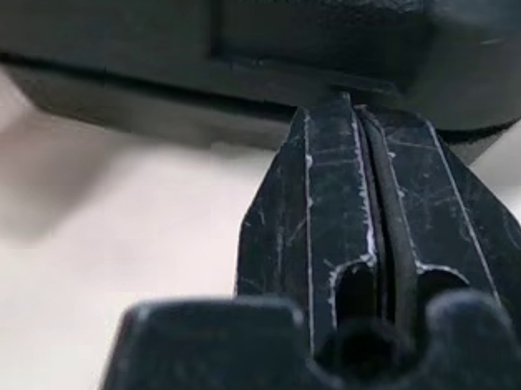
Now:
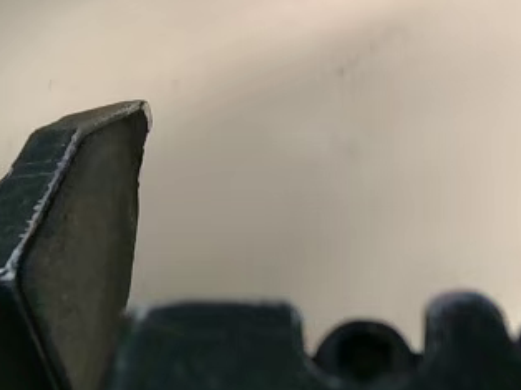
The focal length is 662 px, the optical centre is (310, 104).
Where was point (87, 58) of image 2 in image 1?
out of view
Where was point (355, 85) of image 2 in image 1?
out of view
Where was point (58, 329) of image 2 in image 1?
on the gripper
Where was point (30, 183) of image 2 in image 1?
on the gripper
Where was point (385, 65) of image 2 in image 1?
out of view
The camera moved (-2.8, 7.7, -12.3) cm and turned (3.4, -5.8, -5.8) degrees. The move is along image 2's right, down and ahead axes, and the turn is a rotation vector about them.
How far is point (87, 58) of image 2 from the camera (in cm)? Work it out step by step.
Same point in image 1: out of view, so can't triangulate
Depth by eye ≈ 19.5 cm
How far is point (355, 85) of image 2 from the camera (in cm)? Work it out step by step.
Same point in image 1: out of view, so can't triangulate
Depth by eye ≈ 19.5 cm
